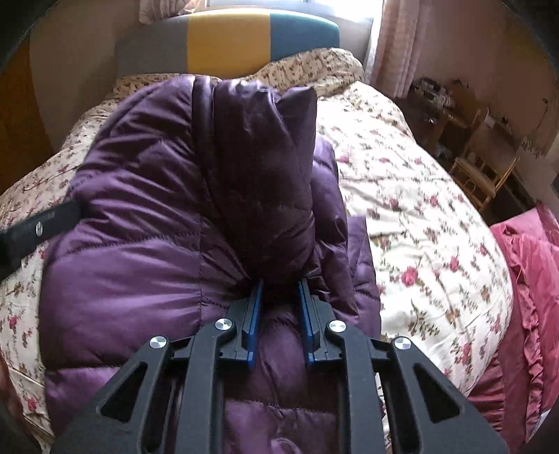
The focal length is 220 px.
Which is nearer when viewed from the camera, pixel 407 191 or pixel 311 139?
pixel 311 139

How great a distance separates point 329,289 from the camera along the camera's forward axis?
4.67 inches

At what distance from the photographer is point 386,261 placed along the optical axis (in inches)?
8.14

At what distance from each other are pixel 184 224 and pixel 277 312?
0.228 ft

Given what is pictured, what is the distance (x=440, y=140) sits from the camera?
1179 millimetres

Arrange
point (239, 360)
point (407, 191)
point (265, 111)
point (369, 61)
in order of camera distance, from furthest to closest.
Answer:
point (369, 61) → point (407, 191) → point (265, 111) → point (239, 360)

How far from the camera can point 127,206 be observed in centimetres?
9.8

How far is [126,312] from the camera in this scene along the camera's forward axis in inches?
3.01

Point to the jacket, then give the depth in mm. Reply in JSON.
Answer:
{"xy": [140, 244], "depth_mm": 95}

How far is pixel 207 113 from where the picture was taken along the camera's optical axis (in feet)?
0.357

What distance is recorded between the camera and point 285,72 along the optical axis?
794 millimetres

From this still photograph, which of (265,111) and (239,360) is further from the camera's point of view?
(265,111)

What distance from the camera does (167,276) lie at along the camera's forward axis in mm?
95

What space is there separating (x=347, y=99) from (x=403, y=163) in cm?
67.8

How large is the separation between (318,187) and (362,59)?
140.7cm

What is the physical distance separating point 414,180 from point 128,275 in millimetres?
396

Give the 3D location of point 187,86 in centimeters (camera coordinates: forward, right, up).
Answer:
(11.5, -6.4, 10.3)

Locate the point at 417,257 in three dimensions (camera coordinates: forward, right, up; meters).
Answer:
(0.213, 0.161, -0.029)
